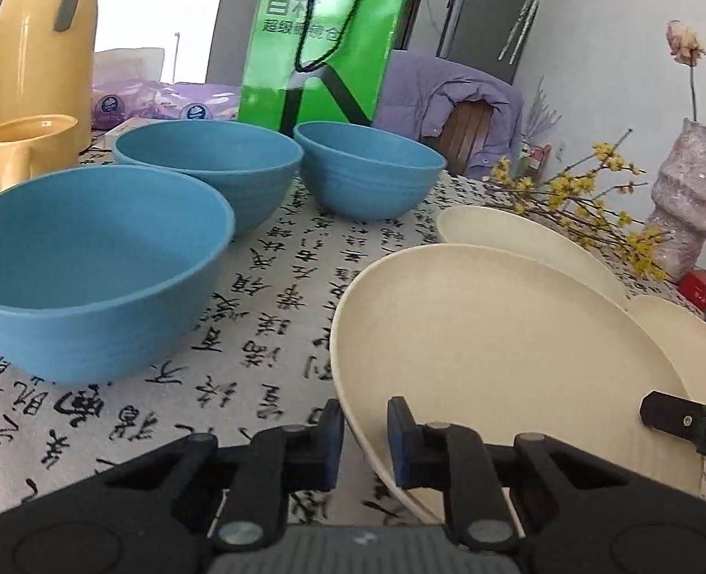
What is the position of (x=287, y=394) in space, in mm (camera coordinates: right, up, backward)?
(-33, -53, -207)

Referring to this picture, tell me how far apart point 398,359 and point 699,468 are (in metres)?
0.161

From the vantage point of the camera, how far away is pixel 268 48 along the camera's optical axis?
0.457 metres

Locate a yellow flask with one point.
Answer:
(40, 37)

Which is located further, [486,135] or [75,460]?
[486,135]

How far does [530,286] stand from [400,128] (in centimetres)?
93.8

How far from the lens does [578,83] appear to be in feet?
5.426

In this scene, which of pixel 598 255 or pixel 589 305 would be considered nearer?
pixel 589 305

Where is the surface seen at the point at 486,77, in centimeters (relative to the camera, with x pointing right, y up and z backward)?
(36.4, 58.7, -104.8)

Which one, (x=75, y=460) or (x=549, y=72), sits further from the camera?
(x=549, y=72)

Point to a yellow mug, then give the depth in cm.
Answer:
[23,150], 23.3 cm

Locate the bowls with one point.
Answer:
(86,271)

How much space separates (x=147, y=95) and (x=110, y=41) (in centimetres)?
260.8

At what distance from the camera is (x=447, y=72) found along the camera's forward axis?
41.88 inches

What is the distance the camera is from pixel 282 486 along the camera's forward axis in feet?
0.239

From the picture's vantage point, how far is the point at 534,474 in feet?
0.243

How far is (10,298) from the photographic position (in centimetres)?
17.5

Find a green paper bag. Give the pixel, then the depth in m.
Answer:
[320, 37], 0.446 m

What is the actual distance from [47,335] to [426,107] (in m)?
1.123

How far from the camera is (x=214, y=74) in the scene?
2.512 meters

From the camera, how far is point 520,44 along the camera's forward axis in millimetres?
2474
